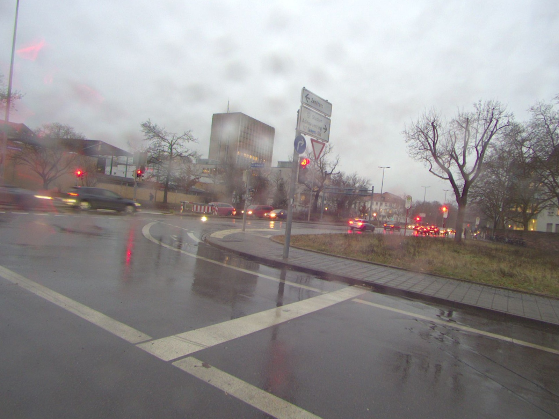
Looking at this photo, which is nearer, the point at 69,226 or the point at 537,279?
the point at 537,279

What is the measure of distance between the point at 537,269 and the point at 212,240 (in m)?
12.3

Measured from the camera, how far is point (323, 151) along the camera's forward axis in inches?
460

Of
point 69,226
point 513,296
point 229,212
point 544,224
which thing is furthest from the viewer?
point 544,224

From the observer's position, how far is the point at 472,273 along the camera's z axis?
413 inches

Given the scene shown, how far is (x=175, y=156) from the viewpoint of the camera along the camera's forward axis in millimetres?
57215

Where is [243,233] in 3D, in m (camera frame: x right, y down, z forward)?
(-1.79, 1.15, 17.53)

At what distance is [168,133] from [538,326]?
5706 centimetres

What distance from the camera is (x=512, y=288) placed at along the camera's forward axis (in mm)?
9177

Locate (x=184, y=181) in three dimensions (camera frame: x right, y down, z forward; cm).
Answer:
(-1223, -354, 4560)

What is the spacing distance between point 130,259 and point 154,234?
590 cm

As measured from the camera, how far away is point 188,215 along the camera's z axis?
29.6 metres

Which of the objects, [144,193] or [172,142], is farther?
[144,193]

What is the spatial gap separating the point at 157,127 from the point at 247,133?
155ft

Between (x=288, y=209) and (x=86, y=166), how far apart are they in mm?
44206

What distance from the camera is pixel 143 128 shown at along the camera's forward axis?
5225 centimetres

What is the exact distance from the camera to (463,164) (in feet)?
81.4

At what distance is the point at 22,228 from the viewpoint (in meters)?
11.4

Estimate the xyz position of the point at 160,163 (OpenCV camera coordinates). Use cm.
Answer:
(-1708, -639, 5093)

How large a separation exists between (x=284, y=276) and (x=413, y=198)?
2455cm

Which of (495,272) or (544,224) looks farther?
(544,224)

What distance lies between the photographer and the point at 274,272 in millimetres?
8922

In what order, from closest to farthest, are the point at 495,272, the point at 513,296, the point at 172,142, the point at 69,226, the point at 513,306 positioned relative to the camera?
the point at 513,306 < the point at 513,296 < the point at 495,272 < the point at 69,226 < the point at 172,142
